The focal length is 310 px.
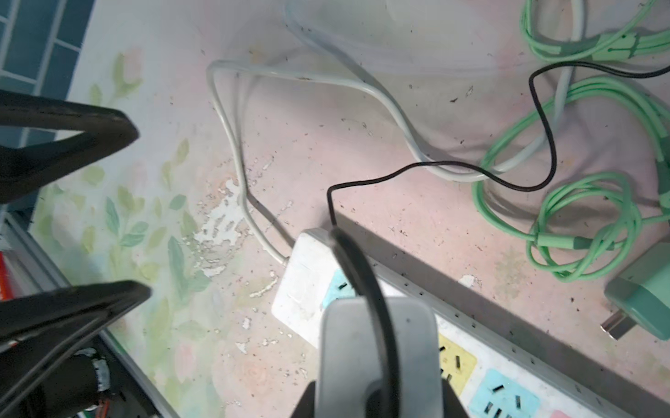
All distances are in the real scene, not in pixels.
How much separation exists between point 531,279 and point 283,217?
0.219m

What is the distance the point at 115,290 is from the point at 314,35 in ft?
0.859

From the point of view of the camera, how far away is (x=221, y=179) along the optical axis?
0.348m

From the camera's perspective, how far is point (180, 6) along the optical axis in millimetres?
383

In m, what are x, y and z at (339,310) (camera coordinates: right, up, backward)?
(0.002, -0.025, -0.082)

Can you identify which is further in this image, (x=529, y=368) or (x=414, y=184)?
(x=414, y=184)

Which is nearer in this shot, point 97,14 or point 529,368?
point 529,368

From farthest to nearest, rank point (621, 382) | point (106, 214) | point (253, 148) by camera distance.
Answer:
point (106, 214), point (253, 148), point (621, 382)

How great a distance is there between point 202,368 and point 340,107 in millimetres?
300

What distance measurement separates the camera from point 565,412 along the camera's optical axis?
0.555ft

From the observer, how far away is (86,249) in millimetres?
461

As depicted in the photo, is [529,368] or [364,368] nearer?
[364,368]

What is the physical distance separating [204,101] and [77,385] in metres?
0.341

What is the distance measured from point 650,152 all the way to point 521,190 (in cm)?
7.8

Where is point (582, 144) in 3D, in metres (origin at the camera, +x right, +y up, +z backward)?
(0.169, 0.042, -0.193)

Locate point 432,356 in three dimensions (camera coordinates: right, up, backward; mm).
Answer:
(25, -35, -76)

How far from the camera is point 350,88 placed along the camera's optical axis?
0.278 m

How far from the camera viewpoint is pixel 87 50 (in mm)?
468

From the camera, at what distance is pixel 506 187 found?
0.214m

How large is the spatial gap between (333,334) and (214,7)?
384 millimetres

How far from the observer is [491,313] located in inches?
8.53

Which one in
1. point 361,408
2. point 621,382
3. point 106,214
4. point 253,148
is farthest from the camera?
point 106,214

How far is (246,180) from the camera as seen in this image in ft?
1.089
